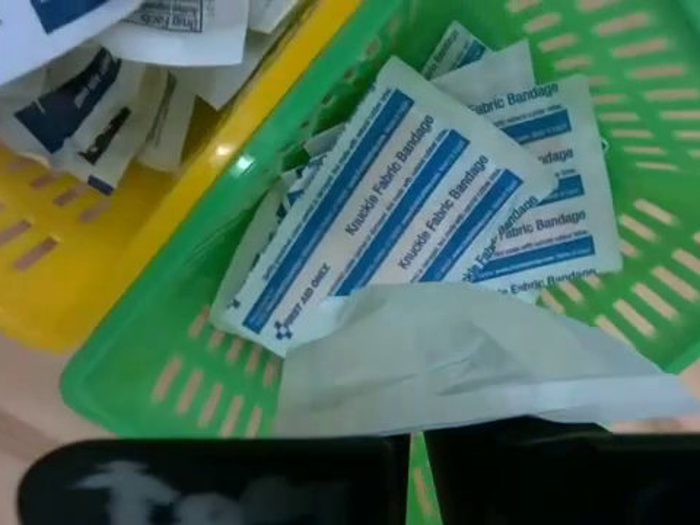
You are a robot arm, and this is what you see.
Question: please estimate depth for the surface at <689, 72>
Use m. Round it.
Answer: Roughly 0.10 m from the viewpoint.

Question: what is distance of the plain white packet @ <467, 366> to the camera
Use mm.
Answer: 80 mm from the camera.

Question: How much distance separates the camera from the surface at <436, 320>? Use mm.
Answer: Around 94 mm.

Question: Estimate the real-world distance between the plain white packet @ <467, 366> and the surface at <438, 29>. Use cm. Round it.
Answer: Somewhere around 10 cm.

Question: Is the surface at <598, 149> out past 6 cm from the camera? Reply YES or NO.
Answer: YES

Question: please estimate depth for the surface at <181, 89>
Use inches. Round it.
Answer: Close to 5 in.

